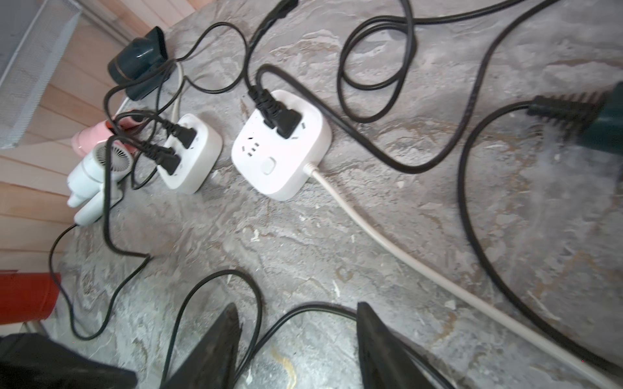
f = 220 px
<question>In terms of depth, which comes first from the camera: the surface at (131, 183) or the surface at (360, 24)?</question>
<answer>The surface at (360, 24).</answer>
